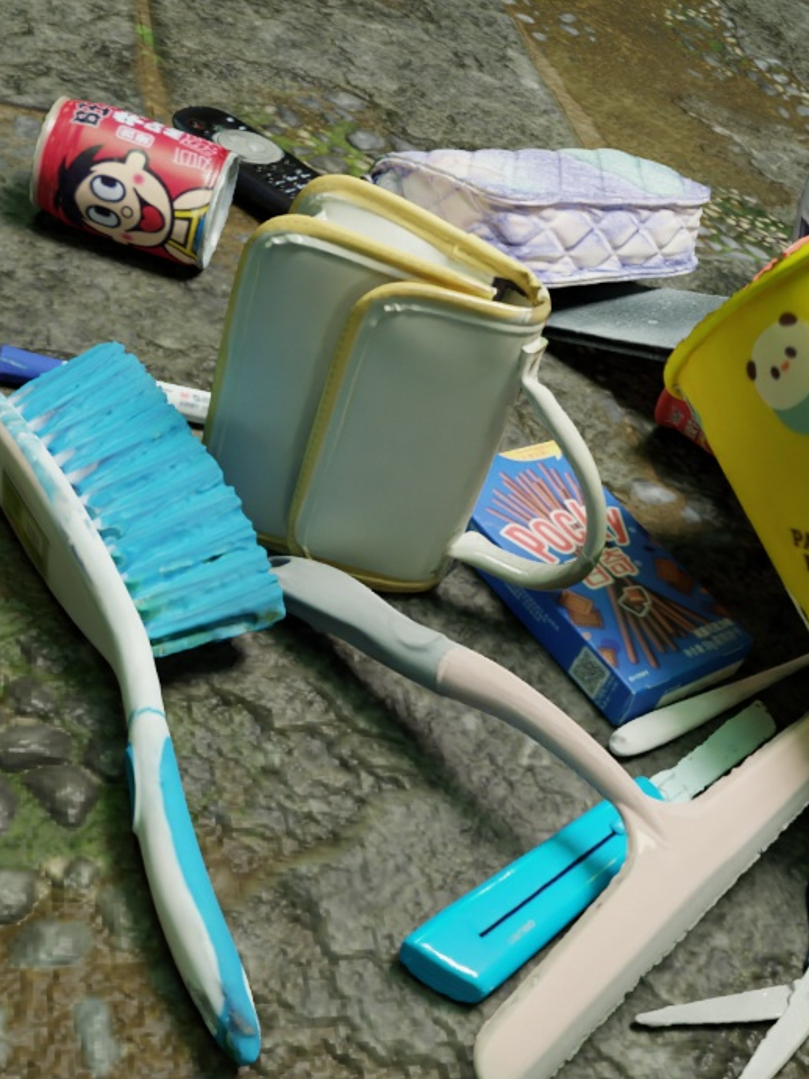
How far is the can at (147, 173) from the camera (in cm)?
76.3
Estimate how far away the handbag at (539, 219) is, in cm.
88.8
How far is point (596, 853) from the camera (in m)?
0.573
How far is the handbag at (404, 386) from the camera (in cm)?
60.2
